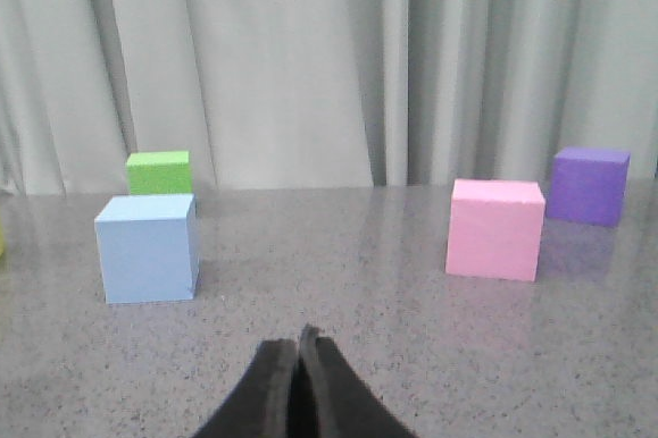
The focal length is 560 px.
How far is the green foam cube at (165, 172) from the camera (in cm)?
53.4
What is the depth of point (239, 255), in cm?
47.8
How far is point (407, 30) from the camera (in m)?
0.652
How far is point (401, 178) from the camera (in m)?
0.708
